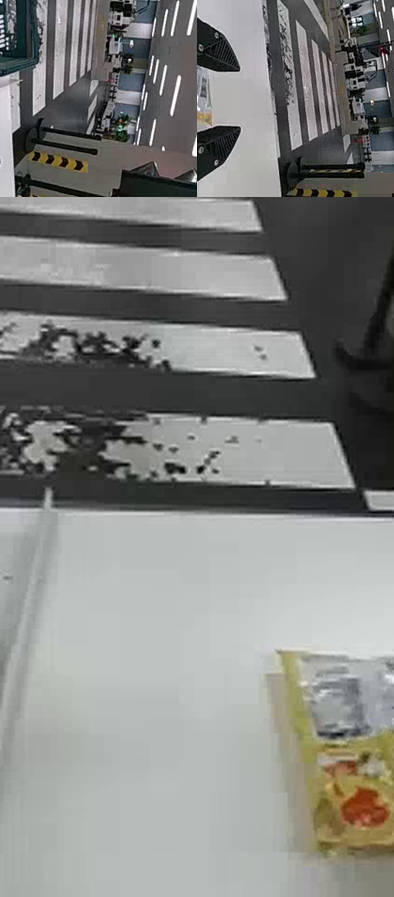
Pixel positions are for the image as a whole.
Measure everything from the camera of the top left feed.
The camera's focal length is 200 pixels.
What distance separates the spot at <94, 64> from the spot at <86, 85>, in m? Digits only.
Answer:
0.968
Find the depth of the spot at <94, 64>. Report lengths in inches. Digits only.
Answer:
266.0
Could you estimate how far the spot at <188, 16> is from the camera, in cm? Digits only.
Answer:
634.8
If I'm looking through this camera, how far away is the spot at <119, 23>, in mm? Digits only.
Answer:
8792
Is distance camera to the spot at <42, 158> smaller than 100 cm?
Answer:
no
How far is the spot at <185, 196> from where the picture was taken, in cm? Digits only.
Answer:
164.9
